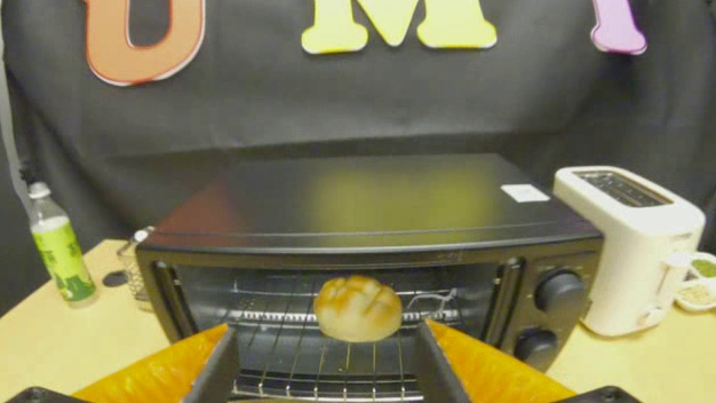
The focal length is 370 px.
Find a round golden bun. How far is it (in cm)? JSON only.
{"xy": [357, 308], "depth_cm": 27.3}
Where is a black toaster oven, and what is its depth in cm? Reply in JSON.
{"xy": [376, 250], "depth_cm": 21.0}
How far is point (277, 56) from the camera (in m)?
0.588
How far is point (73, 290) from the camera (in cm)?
40.0
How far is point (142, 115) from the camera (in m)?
0.607
